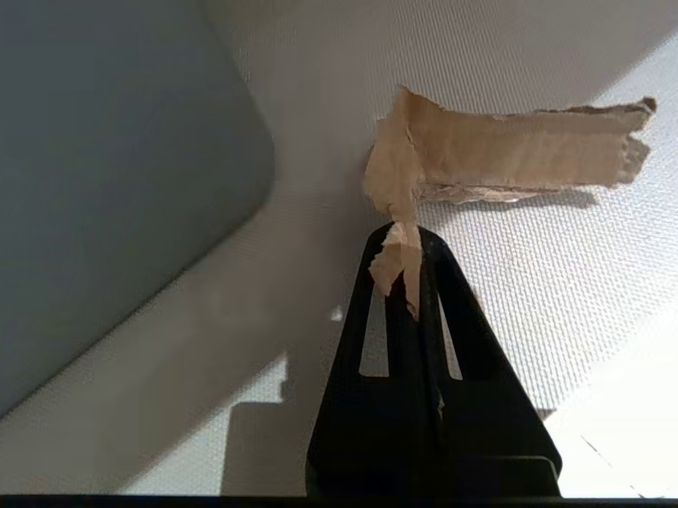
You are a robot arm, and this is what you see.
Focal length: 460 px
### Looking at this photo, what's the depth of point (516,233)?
0.162 m.

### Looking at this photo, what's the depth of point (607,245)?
0.153 m.

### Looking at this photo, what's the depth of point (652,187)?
0.160 m.

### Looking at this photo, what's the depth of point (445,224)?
0.169 m.

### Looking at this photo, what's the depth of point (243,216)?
0.190 m.

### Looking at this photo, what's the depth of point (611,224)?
0.157 m.

